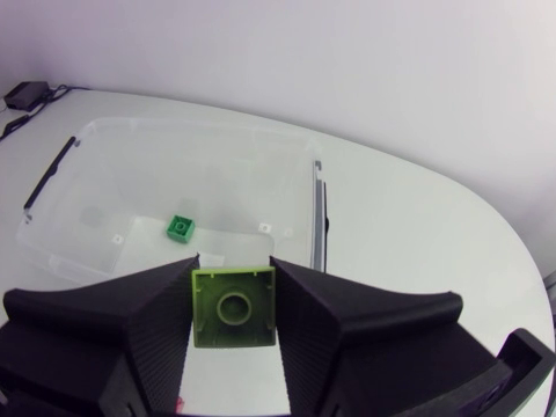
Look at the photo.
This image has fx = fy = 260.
closest between the point at (x=144, y=31) and the dark green brick at (x=181, y=227): dark green brick at (x=181, y=227)
range offset the point at (x=173, y=36) behind the point at (x=46, y=253) (centimeters): 28
true distance the lime green brick at (x=233, y=307) to the dark green brick at (x=181, y=227) (centimeters): 30
real distance the point at (x=173, y=36) to the point at (x=144, y=31) (centimeters): 8
the lime green brick at (x=233, y=307) z-depth (centimeters): 9
distance camera to the point at (x=423, y=74) (centimeters): 38
